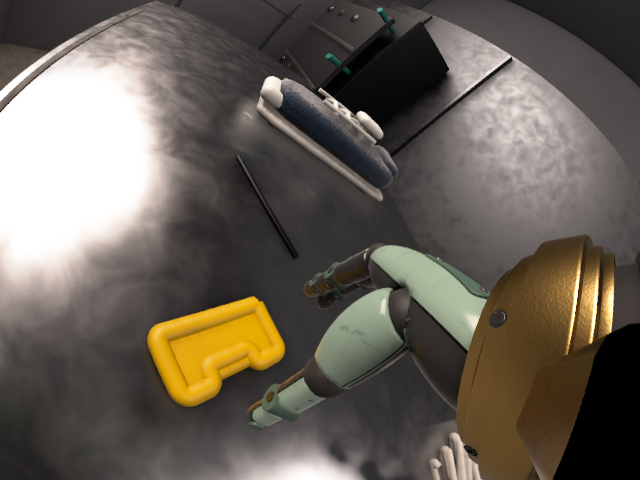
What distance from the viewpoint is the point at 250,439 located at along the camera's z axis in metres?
0.139

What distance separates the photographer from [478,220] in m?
0.868

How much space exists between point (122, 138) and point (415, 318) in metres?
0.300

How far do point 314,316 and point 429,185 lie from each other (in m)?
0.985

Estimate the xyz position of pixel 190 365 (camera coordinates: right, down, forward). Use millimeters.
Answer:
(-85, 82, 135)

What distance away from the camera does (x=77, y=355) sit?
9.0 centimetres

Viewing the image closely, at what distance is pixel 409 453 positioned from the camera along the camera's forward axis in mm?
223

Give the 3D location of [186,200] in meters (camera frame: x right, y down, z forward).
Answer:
(-0.133, -0.039, 0.223)

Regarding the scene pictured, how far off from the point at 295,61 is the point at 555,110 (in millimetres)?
1326

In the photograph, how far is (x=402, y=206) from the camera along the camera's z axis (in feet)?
3.698

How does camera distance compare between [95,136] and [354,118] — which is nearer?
[95,136]

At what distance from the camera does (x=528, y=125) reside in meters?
0.722

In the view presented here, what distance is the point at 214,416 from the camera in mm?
134

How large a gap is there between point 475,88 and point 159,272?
136.8 centimetres

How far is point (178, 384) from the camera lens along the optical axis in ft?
0.390

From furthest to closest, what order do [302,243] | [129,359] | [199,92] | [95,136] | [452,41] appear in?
1. [452,41]
2. [199,92]
3. [302,243]
4. [95,136]
5. [129,359]

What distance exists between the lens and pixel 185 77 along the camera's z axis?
0.340 m

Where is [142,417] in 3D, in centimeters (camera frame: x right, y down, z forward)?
(-11.1, 11.1, 10.0)

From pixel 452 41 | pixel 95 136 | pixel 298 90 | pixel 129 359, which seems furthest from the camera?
pixel 452 41

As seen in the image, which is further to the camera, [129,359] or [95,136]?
[95,136]

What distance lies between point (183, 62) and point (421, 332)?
0.576 metres

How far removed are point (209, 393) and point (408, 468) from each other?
10.63 inches

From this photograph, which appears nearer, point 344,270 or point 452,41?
point 344,270
